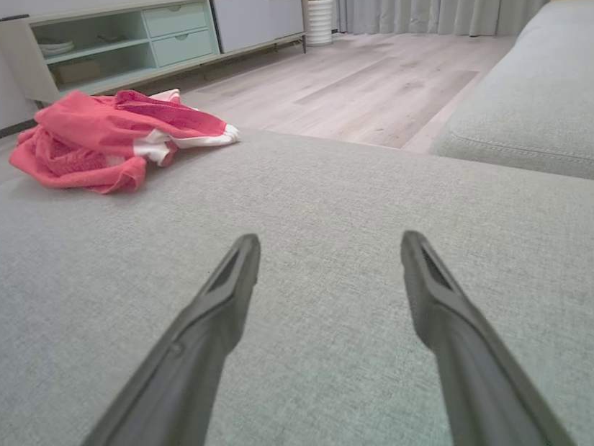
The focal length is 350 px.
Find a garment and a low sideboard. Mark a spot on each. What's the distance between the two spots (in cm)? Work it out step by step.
Garment: pixel (109, 140), depth ~ 34.0 cm
Low sideboard: pixel (151, 43), depth ~ 189.7 cm
Difference in the image plane ~ 112.7 cm
Depth difference = 189.7 - 34.0 = 155.7 cm
Total distance = sqrt(difference in the image plane**2 + depth difference**2) = sqrt(112.7**2 + 155.7**2) = 192.2 cm
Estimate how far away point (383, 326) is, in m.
0.184
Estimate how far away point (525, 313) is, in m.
0.182
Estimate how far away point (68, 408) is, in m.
0.169
